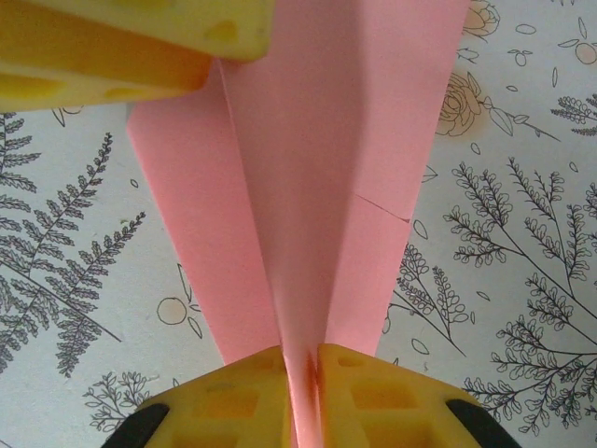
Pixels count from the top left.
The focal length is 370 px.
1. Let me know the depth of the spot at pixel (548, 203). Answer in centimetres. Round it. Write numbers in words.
Thirteen centimetres.
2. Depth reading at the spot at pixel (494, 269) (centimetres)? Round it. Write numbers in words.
Twelve centimetres.
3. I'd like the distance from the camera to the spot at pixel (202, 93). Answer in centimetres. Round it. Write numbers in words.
Eleven centimetres.
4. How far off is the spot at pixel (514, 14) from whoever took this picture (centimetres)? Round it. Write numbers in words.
Fourteen centimetres.
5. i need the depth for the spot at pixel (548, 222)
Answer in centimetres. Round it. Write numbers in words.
Thirteen centimetres.
